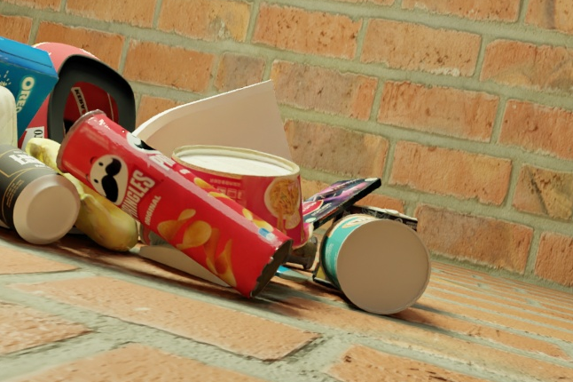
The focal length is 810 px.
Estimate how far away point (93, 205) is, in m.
0.877
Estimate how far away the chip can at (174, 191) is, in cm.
77.1
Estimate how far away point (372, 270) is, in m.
0.874
